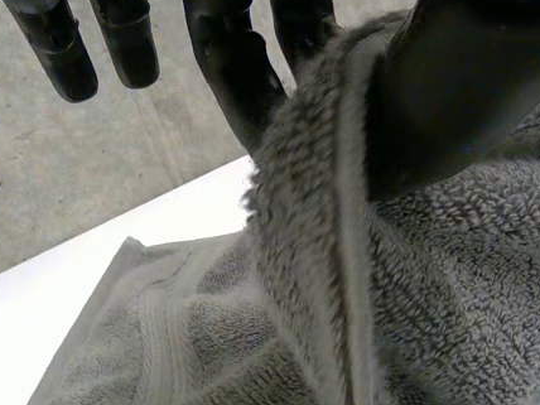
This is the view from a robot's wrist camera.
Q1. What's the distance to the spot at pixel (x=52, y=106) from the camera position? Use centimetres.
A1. 64.0

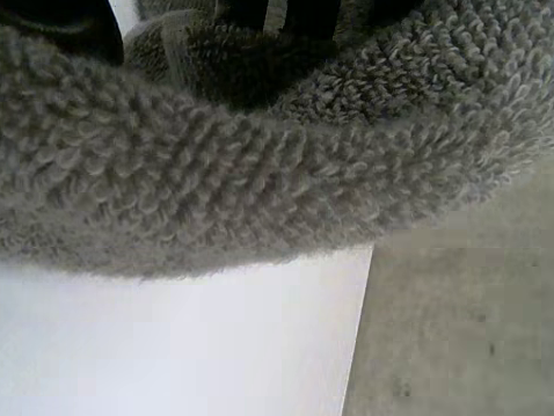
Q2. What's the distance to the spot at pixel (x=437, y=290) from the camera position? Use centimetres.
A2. 62.7

